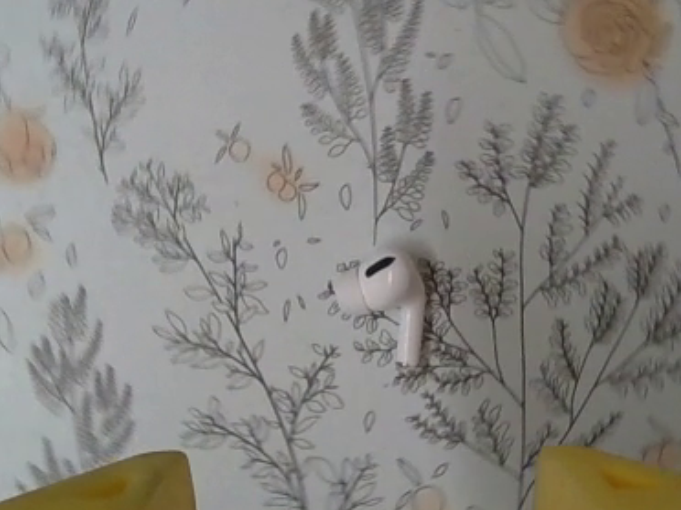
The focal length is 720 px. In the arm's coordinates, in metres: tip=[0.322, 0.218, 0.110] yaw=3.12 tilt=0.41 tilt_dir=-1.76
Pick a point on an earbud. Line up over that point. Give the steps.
Earbud: at (385, 284)
Where the gripper would land: (334, 333)
Gap right in the image ~ 0.013 m
Gap up in the image ~ 0.014 m
Image right, in the arm's axes = (cos(yaw), sin(yaw)) = (cos(3.12), sin(3.12)) = (-1.000, 0.022)
Image up, in the arm's axes = (-sin(yaw), cos(yaw)) = (-0.022, -1.000)
Move = gap right * image right + gap up * image up = 0.013 * (-1.000, 0.022) + 0.014 * (-0.022, -1.000) = (-0.013, -0.014) m
Goal = tip + move = (0.322, 0.218) + (-0.013, -0.014) = (0.309, 0.204) m
Length of the move = sqrt((-0.013)**2 + (-0.014)**2) = 0.019 m
Lined up to begin with (within 0.02 m)? 0.019 < 0.02, so yes
